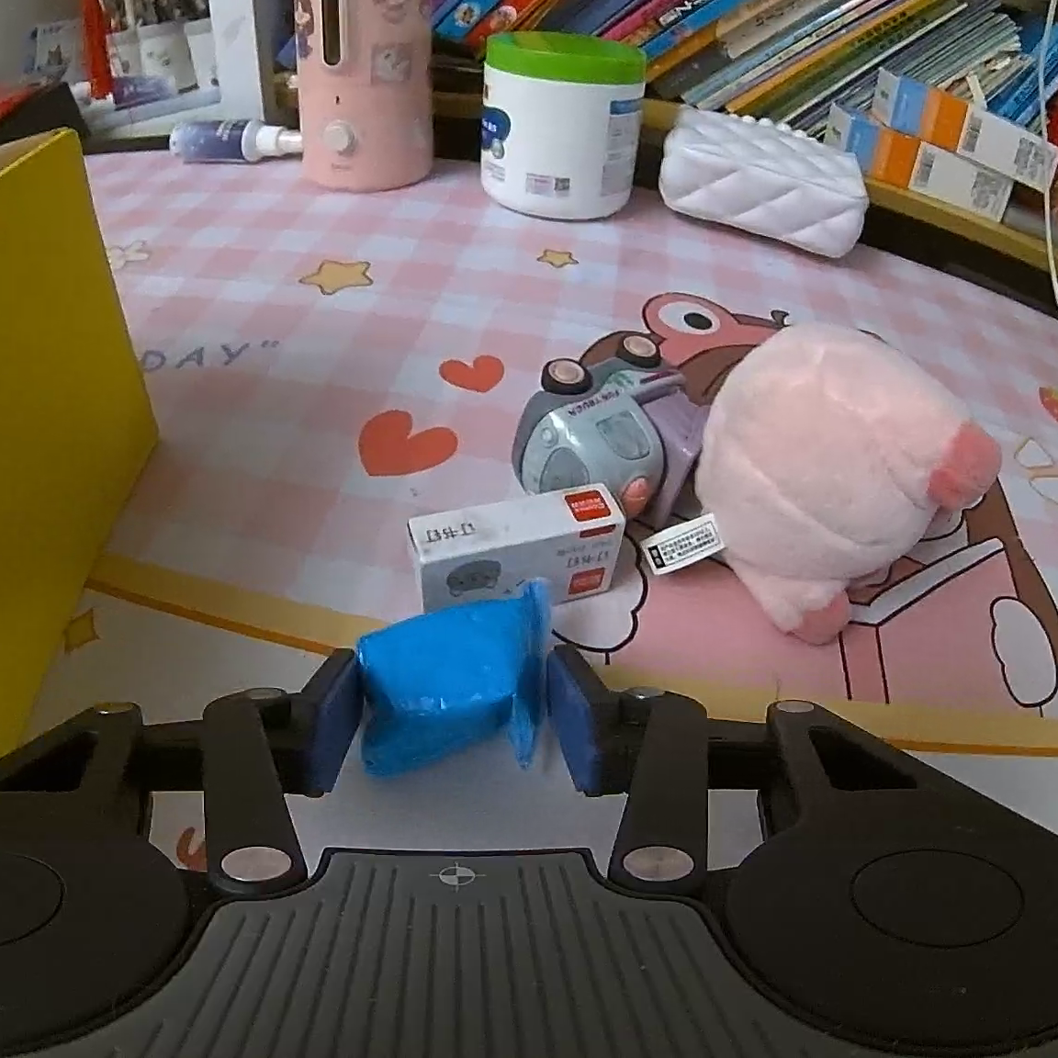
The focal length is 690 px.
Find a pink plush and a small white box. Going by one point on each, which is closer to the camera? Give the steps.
Pink plush: at (832, 446), depth ≈ 14.6 cm
Small white box: at (561, 537), depth ≈ 16.8 cm
Compare the depths: 14.6 < 16.8
Closer: pink plush
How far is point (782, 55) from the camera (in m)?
0.383
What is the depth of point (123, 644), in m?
0.175
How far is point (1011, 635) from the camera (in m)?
0.177
